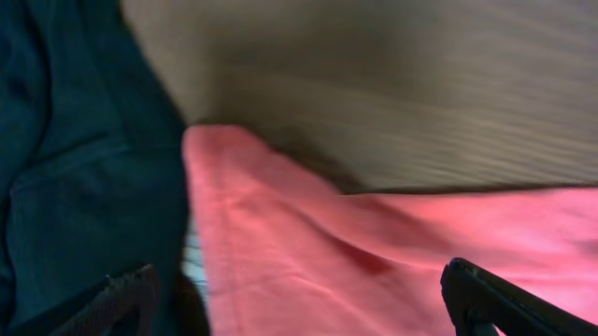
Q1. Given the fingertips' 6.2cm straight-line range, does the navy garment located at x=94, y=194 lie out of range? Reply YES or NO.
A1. YES

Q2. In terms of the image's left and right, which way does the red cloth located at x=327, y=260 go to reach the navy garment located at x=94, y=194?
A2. left

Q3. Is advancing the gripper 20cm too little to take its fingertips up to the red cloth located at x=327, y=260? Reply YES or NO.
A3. NO

